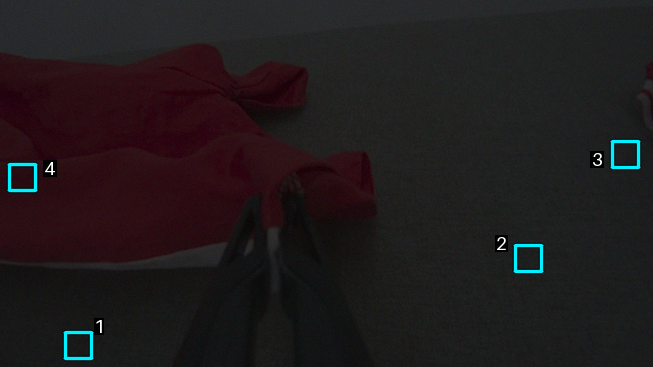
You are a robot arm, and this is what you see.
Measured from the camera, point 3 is 219 mm away.
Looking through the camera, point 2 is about 178 mm away.
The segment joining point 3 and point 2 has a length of 95 mm.
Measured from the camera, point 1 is 163 mm away.
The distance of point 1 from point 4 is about 80 mm.
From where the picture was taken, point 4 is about 158 mm away.
